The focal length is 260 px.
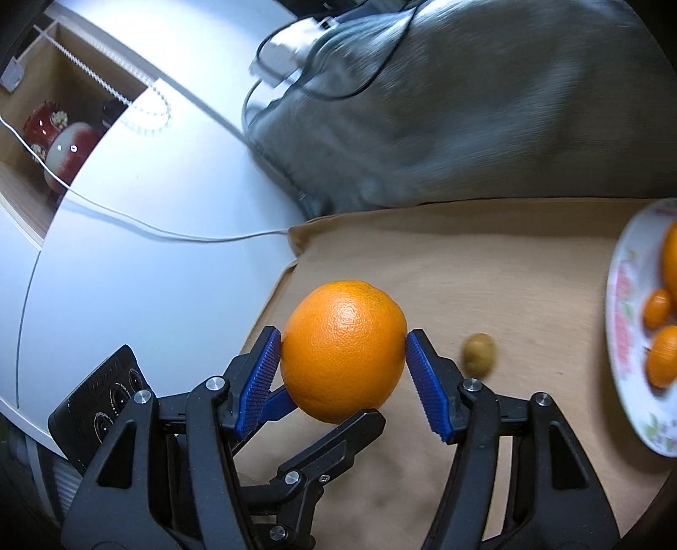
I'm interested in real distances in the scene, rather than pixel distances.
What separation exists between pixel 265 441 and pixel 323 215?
326 mm

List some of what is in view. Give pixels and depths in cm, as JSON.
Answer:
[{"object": "worktop", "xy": [126, 296], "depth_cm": 26.3}]

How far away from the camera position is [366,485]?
16.3 cm

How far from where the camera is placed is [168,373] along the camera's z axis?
0.298 metres

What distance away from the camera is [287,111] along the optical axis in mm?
258

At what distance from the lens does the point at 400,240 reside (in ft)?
0.947

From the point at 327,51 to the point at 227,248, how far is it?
0.296m

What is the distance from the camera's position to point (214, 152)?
1.079 ft

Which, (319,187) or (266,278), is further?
(266,278)

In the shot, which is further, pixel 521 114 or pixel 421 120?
pixel 421 120

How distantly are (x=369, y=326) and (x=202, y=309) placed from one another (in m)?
0.316

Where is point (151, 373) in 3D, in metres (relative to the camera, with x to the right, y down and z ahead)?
(-0.273, 0.154, 0.280)

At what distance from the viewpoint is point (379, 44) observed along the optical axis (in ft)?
0.447

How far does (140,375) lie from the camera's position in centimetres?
12.4

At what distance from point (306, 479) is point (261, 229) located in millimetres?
362

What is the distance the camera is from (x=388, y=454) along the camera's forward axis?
0.172 metres

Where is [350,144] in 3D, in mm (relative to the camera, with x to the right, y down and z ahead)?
(10, -126, 248)

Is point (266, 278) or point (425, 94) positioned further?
point (266, 278)
